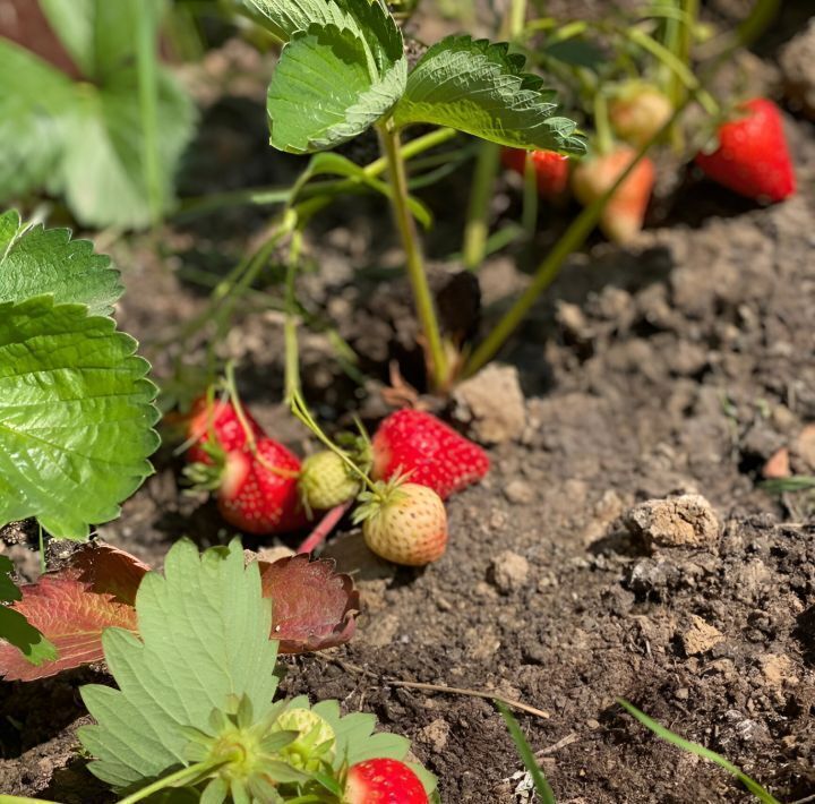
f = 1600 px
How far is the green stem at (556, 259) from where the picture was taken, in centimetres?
About 48.6 centimetres.
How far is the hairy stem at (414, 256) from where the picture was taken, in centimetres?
About 45.9 centimetres.
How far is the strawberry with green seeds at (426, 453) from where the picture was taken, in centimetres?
About 44.8 centimetres.
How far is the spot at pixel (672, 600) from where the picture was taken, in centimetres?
About 41.0 centimetres.
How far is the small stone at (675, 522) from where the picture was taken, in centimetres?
About 41.9 centimetres.
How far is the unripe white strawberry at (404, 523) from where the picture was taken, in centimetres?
About 42.4 centimetres.
